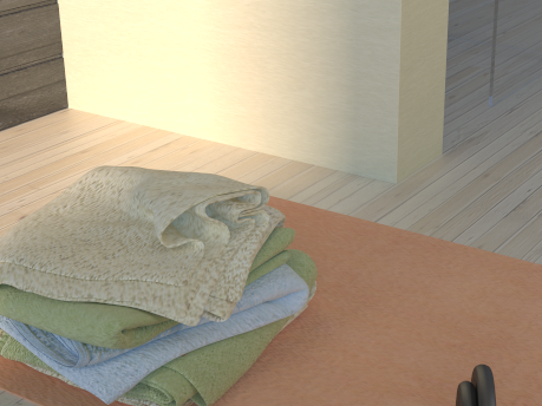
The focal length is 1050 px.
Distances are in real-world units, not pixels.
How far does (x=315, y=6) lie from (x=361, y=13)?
10 centimetres

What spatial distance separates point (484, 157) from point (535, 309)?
25.9 inches

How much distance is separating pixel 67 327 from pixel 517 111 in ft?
4.73

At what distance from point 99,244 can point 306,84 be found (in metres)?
0.77

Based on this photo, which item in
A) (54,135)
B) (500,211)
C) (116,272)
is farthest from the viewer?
(54,135)

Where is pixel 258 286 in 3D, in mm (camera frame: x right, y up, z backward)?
(-17, -113, -1427)

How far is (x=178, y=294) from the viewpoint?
132cm

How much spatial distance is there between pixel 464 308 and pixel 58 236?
600mm

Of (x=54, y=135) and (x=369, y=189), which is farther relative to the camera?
(x=54, y=135)

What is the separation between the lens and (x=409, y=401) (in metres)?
1.34

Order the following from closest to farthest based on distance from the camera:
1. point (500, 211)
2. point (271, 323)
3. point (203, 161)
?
1. point (271, 323)
2. point (500, 211)
3. point (203, 161)

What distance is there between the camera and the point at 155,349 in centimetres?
133

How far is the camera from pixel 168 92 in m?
2.30

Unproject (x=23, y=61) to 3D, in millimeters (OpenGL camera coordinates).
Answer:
(-544, 312, -2363)

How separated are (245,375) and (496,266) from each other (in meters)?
0.50

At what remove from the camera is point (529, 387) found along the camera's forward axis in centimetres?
136

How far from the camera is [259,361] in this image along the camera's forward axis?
1.44 m

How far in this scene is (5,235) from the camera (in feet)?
4.88

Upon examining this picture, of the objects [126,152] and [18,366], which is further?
[126,152]

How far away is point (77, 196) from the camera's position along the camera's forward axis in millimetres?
1577

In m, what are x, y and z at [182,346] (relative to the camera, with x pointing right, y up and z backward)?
(-0.11, -0.18, -1.34)

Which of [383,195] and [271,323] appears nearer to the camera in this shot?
[271,323]

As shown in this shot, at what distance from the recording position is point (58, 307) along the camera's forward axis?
52.2 inches
